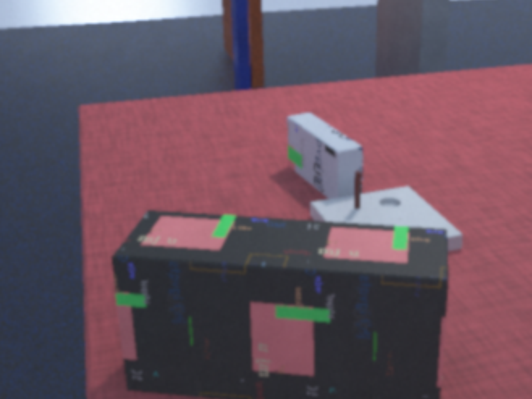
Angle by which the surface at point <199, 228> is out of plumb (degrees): 90
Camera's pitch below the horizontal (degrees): 26
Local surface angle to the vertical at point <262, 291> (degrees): 0
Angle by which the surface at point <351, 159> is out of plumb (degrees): 1
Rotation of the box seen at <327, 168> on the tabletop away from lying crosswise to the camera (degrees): 66
